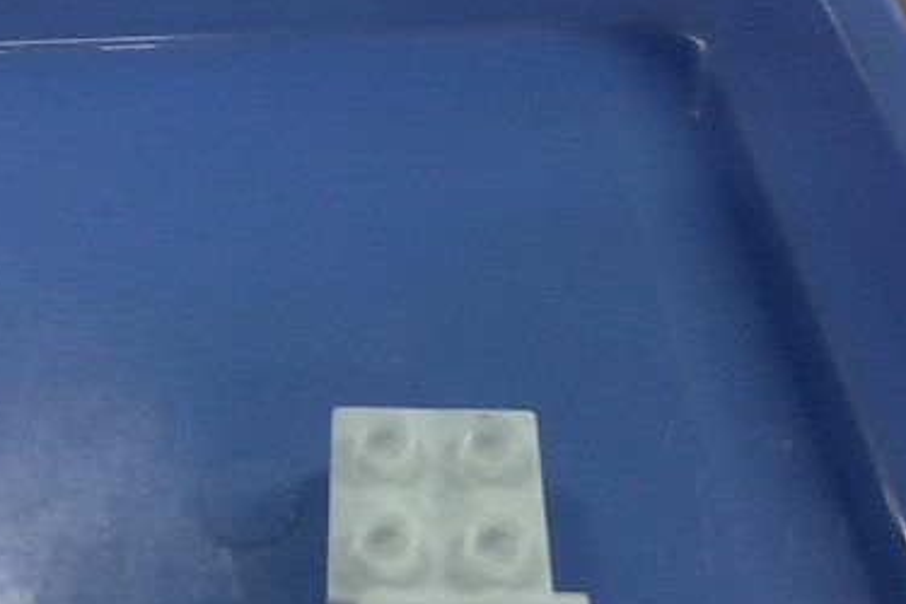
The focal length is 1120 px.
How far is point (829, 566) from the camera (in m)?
0.183
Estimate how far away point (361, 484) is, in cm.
16.7
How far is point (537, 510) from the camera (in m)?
0.165
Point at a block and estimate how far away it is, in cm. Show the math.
Location: (438, 510)
Endpoints: (329, 526), (544, 526)
Span in the image = 544 - 329 = 215 px
Physical span ≈ 3.1 cm
Depth = focal length × physical span / span in the image = 1120 × 3.1 / 215 = 16.1 cm
